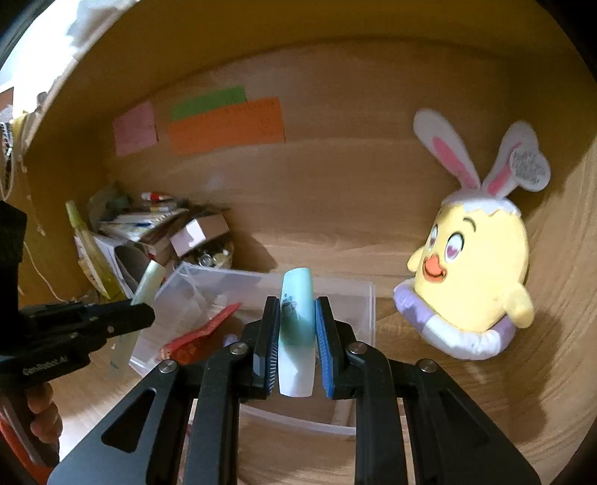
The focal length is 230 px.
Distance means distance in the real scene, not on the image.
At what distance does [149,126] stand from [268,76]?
0.246 meters

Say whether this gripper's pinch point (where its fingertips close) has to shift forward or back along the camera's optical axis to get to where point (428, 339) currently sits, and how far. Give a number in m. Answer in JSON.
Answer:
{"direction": "forward", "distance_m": 0.051}

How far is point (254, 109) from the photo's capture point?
0.273m

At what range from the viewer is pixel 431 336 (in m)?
0.177

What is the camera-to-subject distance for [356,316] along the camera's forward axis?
273 mm

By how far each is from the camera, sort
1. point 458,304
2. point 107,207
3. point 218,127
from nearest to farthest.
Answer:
point 458,304
point 218,127
point 107,207

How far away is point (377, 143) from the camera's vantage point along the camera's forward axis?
0.257 meters

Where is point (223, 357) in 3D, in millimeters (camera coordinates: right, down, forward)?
(-25, 39, 73)

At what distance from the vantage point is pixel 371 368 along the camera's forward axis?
0.067 metres

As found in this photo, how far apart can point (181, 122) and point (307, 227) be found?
10.79 inches

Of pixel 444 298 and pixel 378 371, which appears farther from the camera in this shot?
pixel 444 298

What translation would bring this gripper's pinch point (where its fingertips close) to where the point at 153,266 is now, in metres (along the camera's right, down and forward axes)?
(-0.112, -0.021, 0.028)

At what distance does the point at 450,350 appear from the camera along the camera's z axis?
160mm

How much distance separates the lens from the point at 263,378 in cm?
6.7

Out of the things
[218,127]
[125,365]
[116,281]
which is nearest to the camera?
[125,365]

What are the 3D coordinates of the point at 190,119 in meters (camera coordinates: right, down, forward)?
(-0.165, -0.205, 0.300)

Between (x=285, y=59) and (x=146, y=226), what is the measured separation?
307 millimetres

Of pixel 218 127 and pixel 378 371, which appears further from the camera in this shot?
pixel 218 127

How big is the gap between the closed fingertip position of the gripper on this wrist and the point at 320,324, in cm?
3.2

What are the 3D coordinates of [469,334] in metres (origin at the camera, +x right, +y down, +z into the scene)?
(0.161, 0.079, 0.156)

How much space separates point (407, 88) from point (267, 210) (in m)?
0.269

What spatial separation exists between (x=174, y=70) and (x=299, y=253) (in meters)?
0.366

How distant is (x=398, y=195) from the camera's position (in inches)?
11.20

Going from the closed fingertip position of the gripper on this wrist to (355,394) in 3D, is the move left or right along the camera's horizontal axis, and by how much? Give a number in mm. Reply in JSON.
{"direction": "right", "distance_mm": 20}

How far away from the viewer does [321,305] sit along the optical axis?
111mm

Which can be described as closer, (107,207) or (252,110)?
(252,110)

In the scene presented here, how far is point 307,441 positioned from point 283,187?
32.1 centimetres
